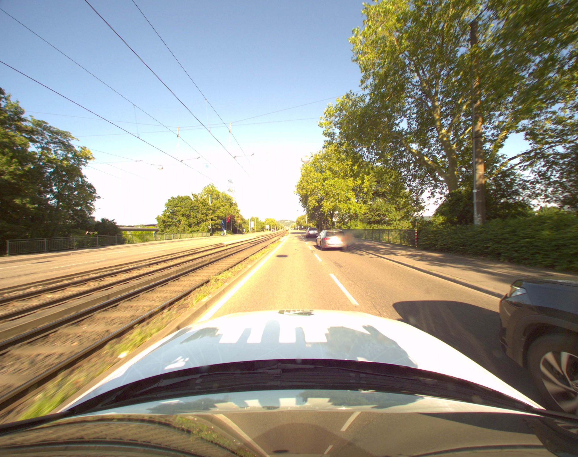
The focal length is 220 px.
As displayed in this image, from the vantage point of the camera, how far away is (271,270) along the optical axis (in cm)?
792

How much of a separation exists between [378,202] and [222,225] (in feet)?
155

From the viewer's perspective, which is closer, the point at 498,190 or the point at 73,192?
the point at 498,190

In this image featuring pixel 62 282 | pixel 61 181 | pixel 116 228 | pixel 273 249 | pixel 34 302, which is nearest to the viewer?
pixel 34 302

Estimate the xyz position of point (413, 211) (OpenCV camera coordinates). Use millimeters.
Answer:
(11851, -1514, 21301)

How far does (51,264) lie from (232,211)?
2091 inches

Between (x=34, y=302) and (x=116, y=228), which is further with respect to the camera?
(x=116, y=228)

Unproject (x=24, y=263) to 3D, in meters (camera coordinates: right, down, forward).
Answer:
(-16.19, 2.16, 13.04)

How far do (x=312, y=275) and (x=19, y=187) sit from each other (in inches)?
913

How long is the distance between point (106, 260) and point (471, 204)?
20498 millimetres

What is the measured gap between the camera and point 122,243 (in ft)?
89.5

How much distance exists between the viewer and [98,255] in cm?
1616

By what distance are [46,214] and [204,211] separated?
4895cm

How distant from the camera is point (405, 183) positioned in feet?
69.5

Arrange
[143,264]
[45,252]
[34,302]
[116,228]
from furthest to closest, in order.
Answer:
[116,228], [45,252], [143,264], [34,302]

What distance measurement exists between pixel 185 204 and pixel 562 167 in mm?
60213

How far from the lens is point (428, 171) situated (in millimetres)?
18961

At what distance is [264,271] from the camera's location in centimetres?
781

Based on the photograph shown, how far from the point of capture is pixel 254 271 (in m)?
7.87

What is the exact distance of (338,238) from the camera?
13.5m

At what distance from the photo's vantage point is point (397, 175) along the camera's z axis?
2019 centimetres

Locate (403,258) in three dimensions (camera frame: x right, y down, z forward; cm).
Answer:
(497, 139, 974)

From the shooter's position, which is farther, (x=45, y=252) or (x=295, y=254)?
(x=45, y=252)
